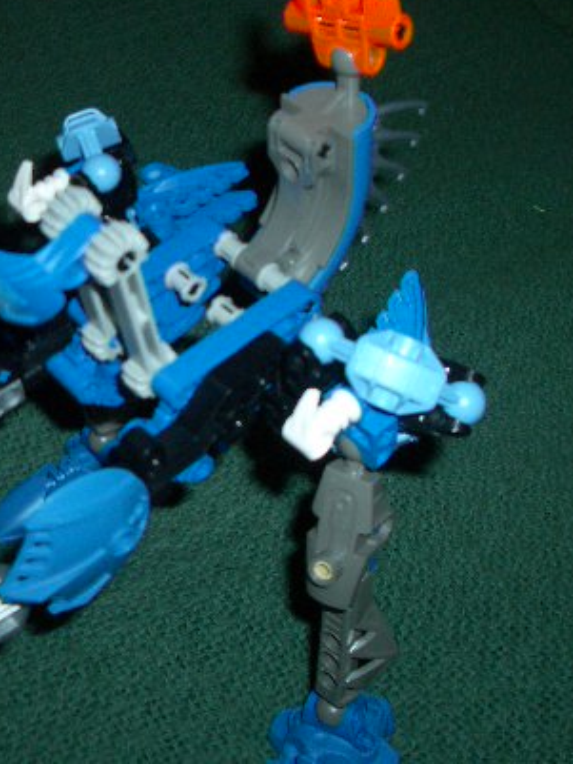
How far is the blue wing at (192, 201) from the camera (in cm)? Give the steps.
Edge pixels: (131, 218), (250, 189)
True size ~ 3.2 cm
Apparent size = sqrt((250 - 131)**2 + (218 - 189)**2) = 122 px
Focal length ~ 1230 px
Depth = focal length * true size / apparent size = 1230 * 3.2 / 122 = 32.3 cm
